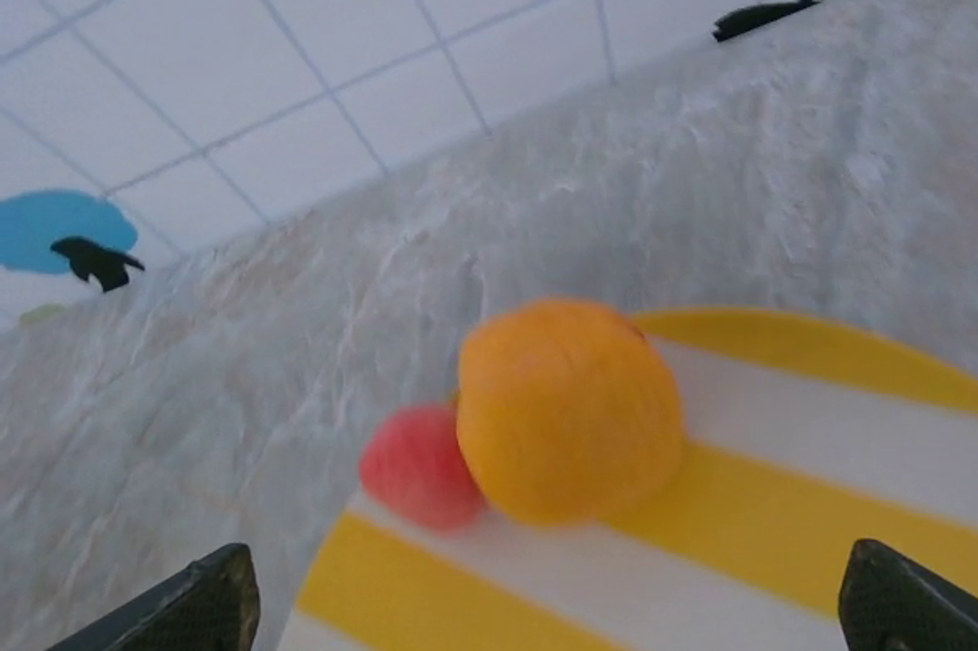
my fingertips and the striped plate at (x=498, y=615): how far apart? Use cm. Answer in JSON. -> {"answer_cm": 11.3}
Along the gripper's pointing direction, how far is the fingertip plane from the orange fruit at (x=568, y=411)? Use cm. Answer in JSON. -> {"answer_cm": 6.3}
